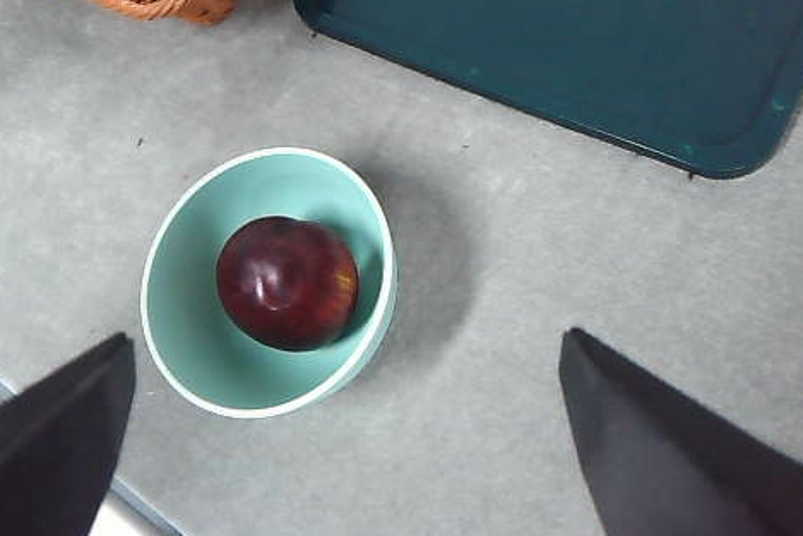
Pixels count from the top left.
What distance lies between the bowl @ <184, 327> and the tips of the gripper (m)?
0.243
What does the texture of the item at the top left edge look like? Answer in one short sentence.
It has a woven, wicker-like texture.
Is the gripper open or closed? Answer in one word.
Open
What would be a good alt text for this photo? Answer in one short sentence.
A dark red fruit sits in a light teal bowl on a grey surface, with a dark tray nearby.
